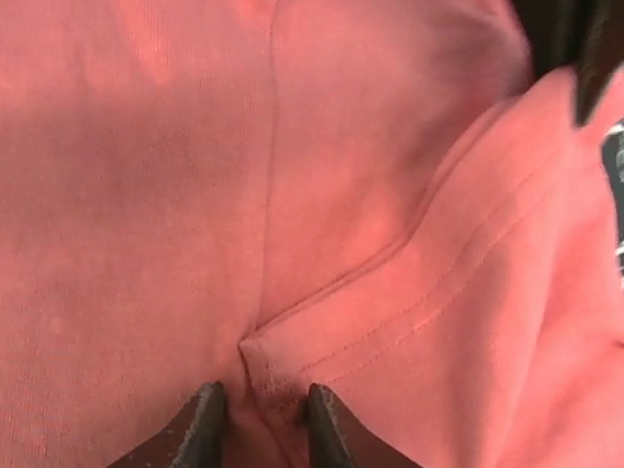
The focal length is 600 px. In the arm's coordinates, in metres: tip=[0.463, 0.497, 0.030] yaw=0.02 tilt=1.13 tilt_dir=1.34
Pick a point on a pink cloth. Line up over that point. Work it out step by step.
Pink cloth: pixel (265, 171)
Spot straight below the gripper: (262, 398)
Offset right in the image ≈ -0.002 m
Offset up in the image ≈ 0.059 m
Image right, in the arm's axes = (cos(yaw), sin(yaw)) = (cos(0.02), sin(0.02)) = (1.000, 0.020)
Image up, in the arm's axes = (-sin(yaw), cos(yaw)) = (-0.020, 1.000)
Move = offset right · image right + offset up · image up = -0.002 · (1.000, 0.020) + 0.059 · (-0.020, 1.000) = (-0.003, 0.059) m
Goal = tip + move = (0.463, 0.497) + (-0.003, 0.059) = (0.460, 0.556) m
Distance to move = √((-0.003)² + 0.059²) = 0.059 m
Already lined up (within 0.02 m)? 0.059 ≥ 0.02, so no
